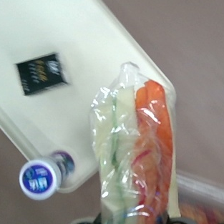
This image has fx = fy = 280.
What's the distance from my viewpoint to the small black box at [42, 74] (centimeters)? About 46.4 centimeters from the camera.
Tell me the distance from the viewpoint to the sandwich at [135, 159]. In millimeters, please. Roughly 137 millimeters from the viewpoint.
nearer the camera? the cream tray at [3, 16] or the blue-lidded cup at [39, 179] The blue-lidded cup is nearer the lens.
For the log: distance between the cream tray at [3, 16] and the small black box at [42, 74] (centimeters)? Around 12.9 centimeters.
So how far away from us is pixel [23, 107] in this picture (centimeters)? Roughly 49.9 centimeters from the viewpoint.
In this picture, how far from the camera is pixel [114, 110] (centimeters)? About 15.6 centimeters.
